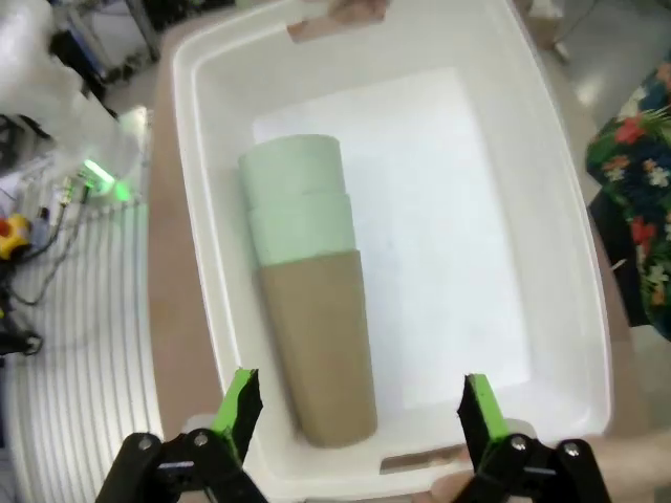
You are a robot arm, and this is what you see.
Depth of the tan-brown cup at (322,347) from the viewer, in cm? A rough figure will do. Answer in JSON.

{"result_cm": 24}

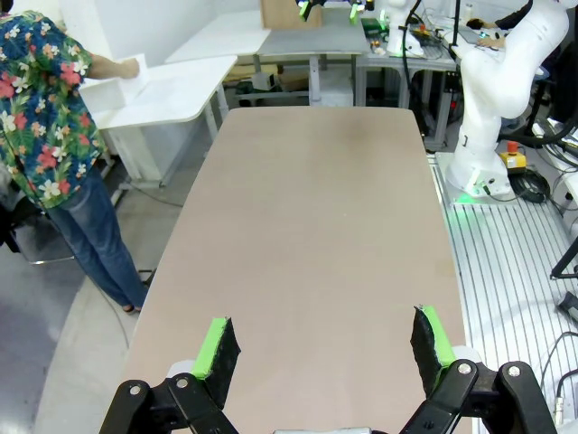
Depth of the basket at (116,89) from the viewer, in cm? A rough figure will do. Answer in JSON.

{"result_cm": 120}

